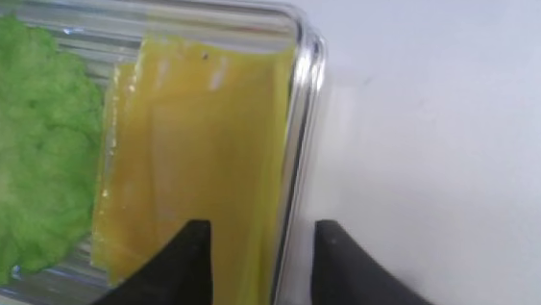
In the tool frame, the lettuce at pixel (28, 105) is offset from the fingertips by 10.0 centimetres left, 1.4 centimetres up and 9.5 centimetres forward.
